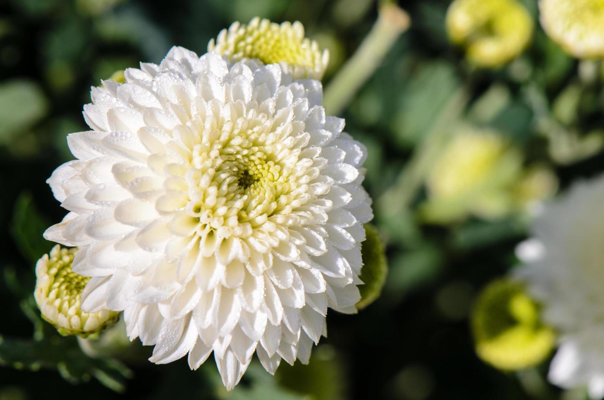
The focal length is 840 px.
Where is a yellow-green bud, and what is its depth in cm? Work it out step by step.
Location: (273, 47)
Endpoints: (212, 38), (328, 59)
Apparent size = sqrt((328 - 212)**2 + (59 - 38)**2) = 118 px
True size ~ 2.1 cm
Depth = focal length * true size / apparent size = 840 * 2.1 / 118 = 14.9 cm
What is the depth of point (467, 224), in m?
0.206
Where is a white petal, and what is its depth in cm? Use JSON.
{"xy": [231, 369], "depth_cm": 13.5}
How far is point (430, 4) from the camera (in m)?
0.213
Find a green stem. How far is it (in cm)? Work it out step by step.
Location: (423, 158)
Endpoints: (385, 216), (467, 88)
Apparent size = sqrt((467 - 385)**2 + (216 - 88)**2) = 152 px
True size ~ 3.7 cm
Depth = focal length * true size / apparent size = 840 * 3.7 / 152 = 20.4 cm
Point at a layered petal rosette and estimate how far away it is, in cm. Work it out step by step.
Location: (214, 211)
Endpoints: (112, 81), (313, 342)
Apparent size = sqrt((313 - 112)**2 + (342 - 81)**2) = 329 px
True size ~ 5.2 cm
Depth = focal length * true size / apparent size = 840 * 5.2 / 329 = 13.3 cm
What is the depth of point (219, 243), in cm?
13.2
